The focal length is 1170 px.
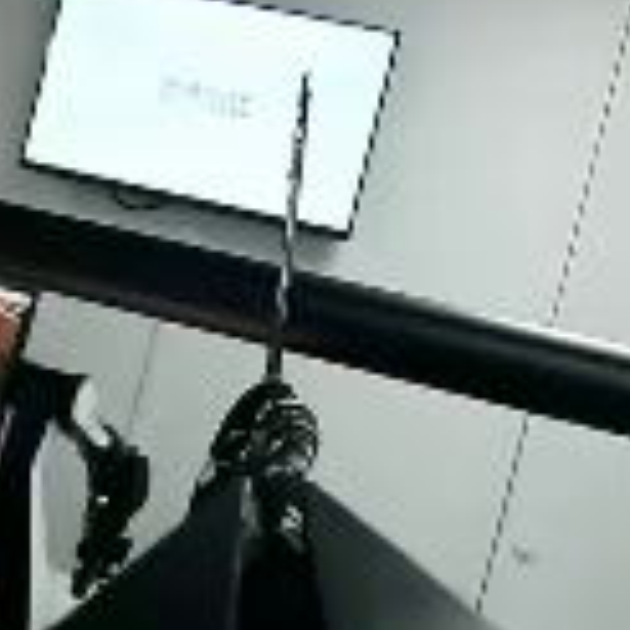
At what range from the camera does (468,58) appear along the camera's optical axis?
2511 millimetres

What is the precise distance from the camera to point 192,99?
2.554 m

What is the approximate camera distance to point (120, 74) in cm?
259.9

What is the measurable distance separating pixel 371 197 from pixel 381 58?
289 mm

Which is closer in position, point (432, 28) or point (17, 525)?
point (17, 525)

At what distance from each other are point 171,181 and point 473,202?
645 millimetres

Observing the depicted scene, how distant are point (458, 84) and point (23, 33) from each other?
101.2cm

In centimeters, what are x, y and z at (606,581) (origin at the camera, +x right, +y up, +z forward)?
(60.8, -55.7, 247.2)

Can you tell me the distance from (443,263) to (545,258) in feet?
0.677

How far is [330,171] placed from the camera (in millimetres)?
2482

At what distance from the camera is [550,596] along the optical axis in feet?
8.152

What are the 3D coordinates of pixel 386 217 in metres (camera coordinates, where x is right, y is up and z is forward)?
(0.150, 0.205, 2.496)

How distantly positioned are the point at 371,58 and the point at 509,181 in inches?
15.32

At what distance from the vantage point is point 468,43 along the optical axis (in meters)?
2.516

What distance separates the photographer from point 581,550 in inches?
97.90

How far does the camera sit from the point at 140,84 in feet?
8.480

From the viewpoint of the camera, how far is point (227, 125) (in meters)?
2.530

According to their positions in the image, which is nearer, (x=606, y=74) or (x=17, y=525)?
(x=17, y=525)

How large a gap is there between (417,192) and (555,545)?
2.625 ft

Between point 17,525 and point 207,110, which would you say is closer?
point 17,525

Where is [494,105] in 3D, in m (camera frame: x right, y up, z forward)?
(0.371, 0.437, 2.488)
